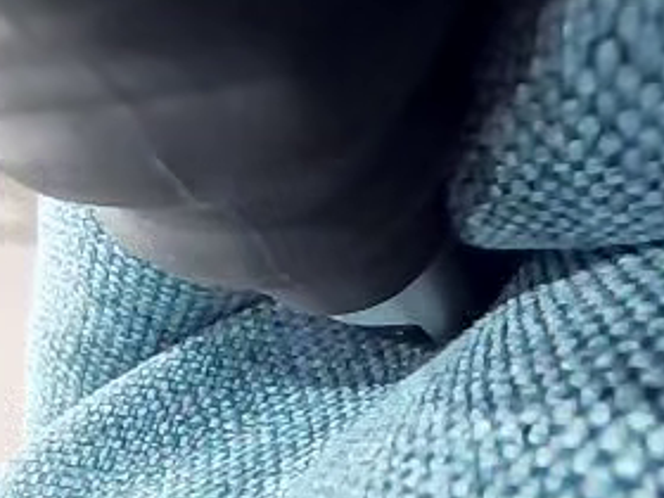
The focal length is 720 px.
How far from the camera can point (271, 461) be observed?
8.4 centimetres

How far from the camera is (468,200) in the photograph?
0.065 m

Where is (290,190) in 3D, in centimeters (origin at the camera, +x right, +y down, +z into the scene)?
(-0.3, -0.5, 6.2)

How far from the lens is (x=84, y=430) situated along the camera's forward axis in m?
0.098

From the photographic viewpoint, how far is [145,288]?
0.307 ft

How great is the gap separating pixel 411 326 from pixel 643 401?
1.33 inches

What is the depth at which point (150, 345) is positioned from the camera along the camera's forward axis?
9.9cm

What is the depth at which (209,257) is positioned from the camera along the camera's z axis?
71 mm

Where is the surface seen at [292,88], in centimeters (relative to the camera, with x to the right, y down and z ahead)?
(-0.3, -1.1, 5.3)

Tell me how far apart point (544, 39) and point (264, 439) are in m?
0.056

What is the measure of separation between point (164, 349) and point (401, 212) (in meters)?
0.047

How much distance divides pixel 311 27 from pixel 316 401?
1.95 inches

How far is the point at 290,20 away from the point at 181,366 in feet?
0.193

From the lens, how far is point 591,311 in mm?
59

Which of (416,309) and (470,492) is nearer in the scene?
(470,492)

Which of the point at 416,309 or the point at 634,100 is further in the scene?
the point at 416,309

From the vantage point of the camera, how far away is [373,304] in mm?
73

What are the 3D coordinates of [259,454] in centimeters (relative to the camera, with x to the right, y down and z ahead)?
(-0.8, 2.4, 8.5)

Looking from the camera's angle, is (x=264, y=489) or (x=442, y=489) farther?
(x=264, y=489)

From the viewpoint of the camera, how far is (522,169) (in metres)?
0.060
